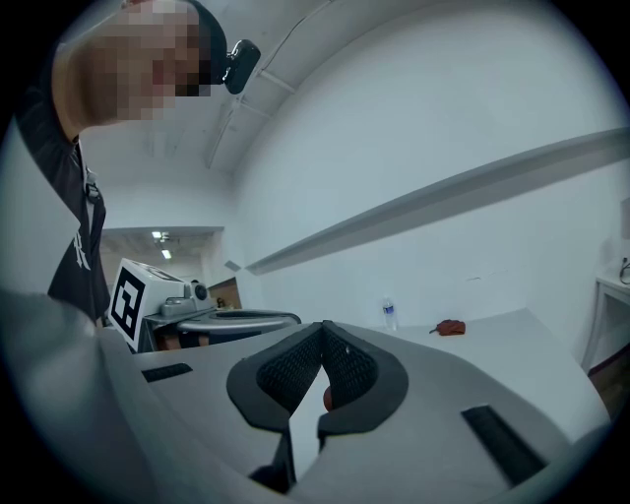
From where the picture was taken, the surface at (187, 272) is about 3.85 m away.
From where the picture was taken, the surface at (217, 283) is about 3.14 m away.
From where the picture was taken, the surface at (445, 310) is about 0.57 m away.
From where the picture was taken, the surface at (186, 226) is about 1.42 m away.
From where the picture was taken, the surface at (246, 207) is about 1.60 m away.
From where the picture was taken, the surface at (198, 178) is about 1.61 m away.
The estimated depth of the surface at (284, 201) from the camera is 1.10 m.
